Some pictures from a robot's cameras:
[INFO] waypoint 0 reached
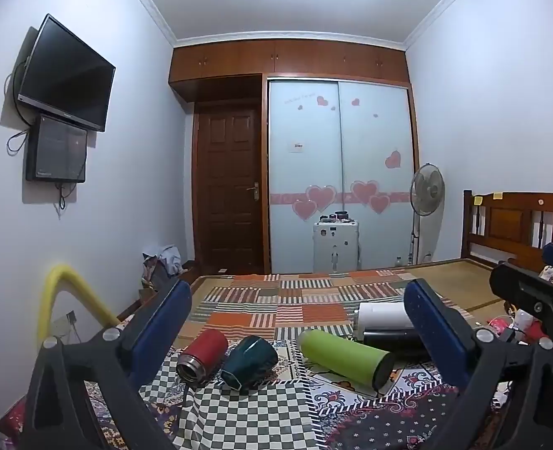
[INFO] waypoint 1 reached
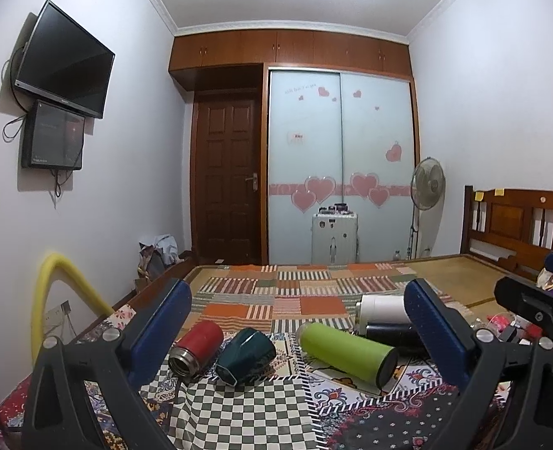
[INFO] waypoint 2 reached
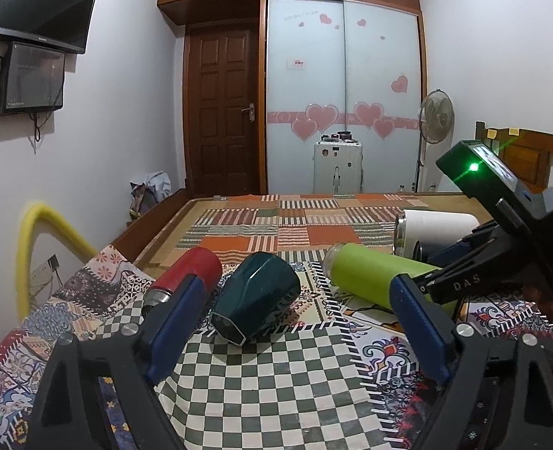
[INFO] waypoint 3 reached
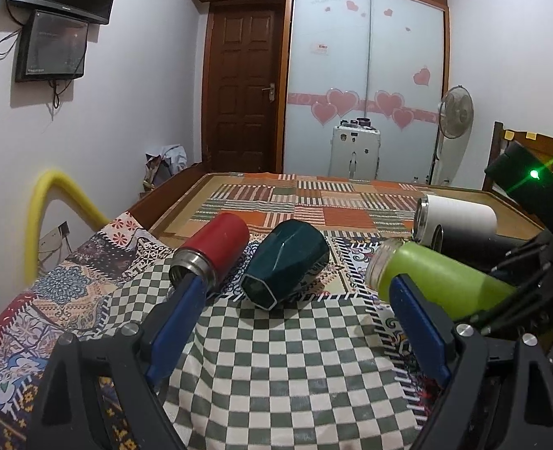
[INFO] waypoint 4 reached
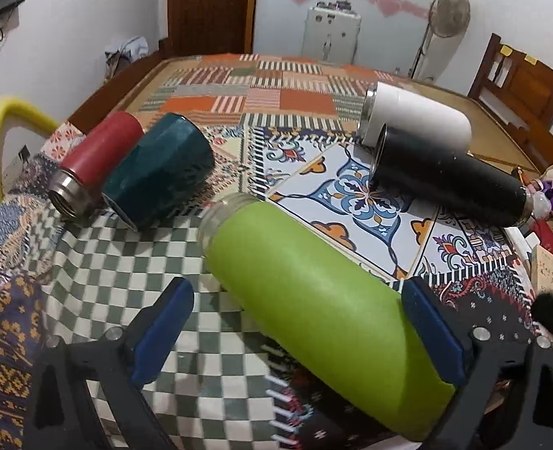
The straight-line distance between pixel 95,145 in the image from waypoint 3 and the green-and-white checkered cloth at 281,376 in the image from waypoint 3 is 5 ft.
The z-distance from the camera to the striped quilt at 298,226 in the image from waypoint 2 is 3 ft.
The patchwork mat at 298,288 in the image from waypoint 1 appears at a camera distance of 4 ft.
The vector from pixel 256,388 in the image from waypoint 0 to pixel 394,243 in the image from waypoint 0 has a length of 8 ft.
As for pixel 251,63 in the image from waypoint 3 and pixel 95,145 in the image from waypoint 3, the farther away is pixel 251,63 in the image from waypoint 3.
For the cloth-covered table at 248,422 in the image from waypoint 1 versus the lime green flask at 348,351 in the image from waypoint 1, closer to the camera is the cloth-covered table.
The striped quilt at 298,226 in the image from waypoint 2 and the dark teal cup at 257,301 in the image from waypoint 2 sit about 3 ft from each other.
